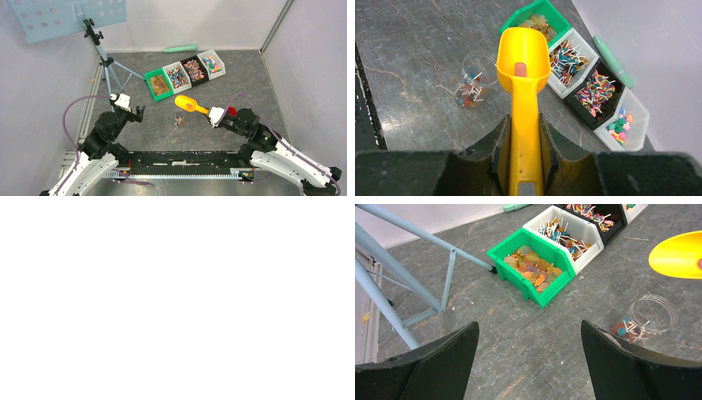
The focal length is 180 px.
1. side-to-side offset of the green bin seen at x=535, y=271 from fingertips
0.5 in right
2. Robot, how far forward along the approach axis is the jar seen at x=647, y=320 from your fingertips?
5.1 in
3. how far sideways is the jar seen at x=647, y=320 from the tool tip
10.1 in right
